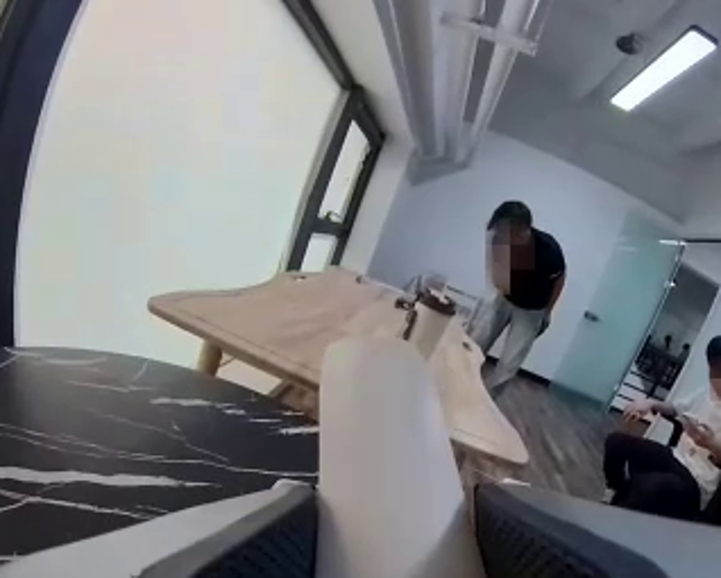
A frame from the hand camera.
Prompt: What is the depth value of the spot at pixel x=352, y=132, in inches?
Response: 92.5 inches

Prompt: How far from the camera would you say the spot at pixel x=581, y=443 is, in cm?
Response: 233.1 centimeters

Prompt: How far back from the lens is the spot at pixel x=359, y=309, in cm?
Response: 113.2 centimeters

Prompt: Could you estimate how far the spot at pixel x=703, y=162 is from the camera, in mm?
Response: 2831 millimeters

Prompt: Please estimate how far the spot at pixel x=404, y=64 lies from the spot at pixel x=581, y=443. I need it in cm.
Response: 307.7 centimeters

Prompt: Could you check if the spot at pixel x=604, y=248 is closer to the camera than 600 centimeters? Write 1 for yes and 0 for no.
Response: 1

